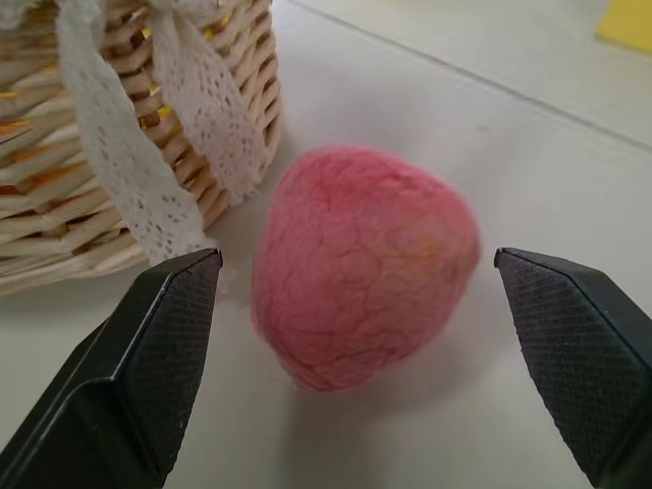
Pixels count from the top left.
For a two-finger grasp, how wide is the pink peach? 4.9 cm
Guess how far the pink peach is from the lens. 8.5 cm
